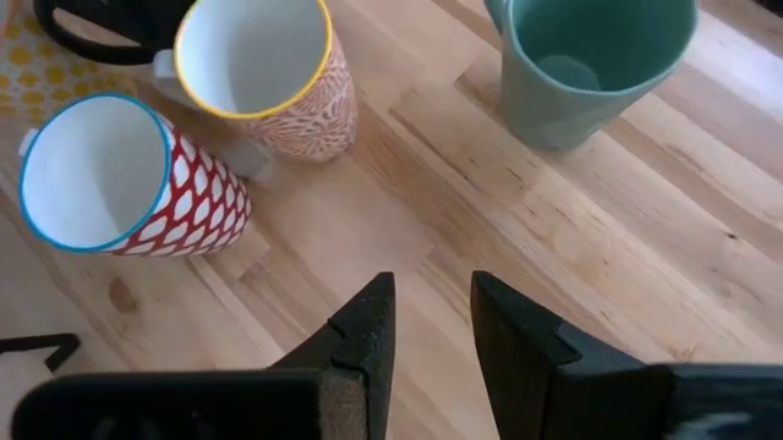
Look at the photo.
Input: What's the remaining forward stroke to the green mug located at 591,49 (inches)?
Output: 7.4in
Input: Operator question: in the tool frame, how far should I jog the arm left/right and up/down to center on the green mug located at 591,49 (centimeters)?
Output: right by 11.6cm, up by 7.0cm
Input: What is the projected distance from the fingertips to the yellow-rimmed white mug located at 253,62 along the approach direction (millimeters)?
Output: 162mm
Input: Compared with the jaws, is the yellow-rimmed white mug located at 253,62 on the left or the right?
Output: left
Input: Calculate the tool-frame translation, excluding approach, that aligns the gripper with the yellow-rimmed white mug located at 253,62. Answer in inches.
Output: left by 3.9in, up by 2.4in
